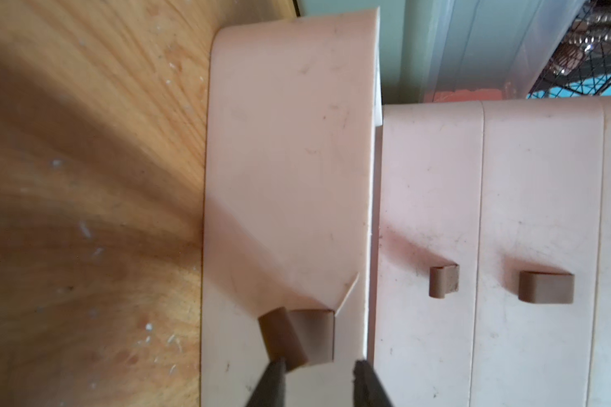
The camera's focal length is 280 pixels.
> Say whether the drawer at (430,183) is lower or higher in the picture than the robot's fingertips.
higher
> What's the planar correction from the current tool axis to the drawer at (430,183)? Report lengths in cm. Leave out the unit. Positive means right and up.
[+9.4, +0.9]
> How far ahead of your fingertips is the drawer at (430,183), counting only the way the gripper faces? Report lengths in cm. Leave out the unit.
14.8
